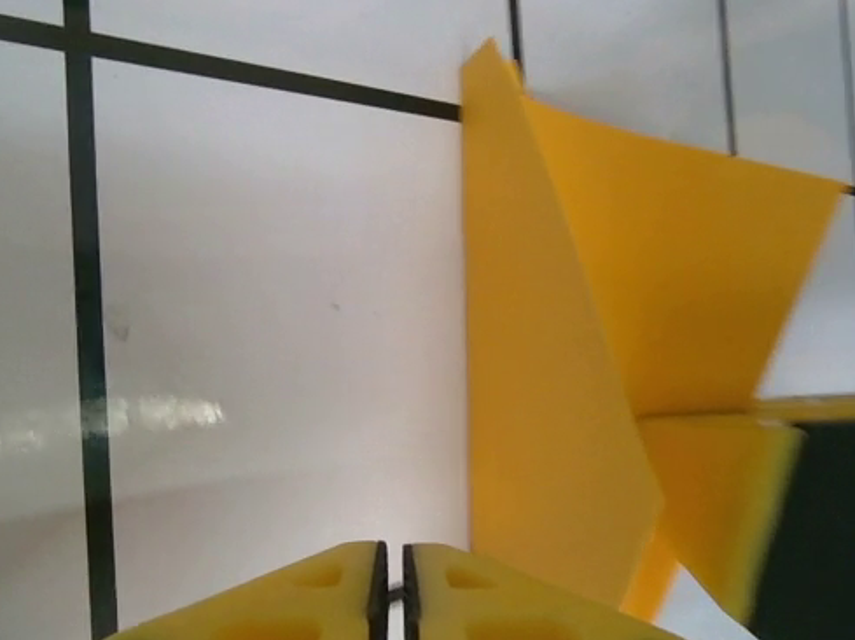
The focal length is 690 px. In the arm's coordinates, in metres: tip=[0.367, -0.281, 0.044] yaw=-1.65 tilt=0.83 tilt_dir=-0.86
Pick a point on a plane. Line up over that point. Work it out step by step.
Plane: pixel (583, 336)
Going straight down, the gripper lands at: (271, 530)
Error right in the picture ~ 0.044 m
Error up in the picture ~ 0.035 m
Picture right, in the arm's axes = (cos(yaw), sin(yaw)) = (cos(-1.65), sin(-1.65)) = (-0.079, -0.997)
Picture up, in the arm's axes = (-sin(yaw), cos(yaw)) = (0.997, -0.079)
Move = error right * picture right + error up * picture up = 0.044 * (-0.079, -0.997) + 0.035 * (0.997, -0.079) = (0.031, -0.047) m
Goal = tip + move = (0.367, -0.281) + (0.031, -0.047) = (0.398, -0.328) m
Distance to move = sqrt(0.031**2 + (-0.047)**2) = 0.056 m
Lined up before the move (within 0.02 m)? 0.056 >= 0.02, so no
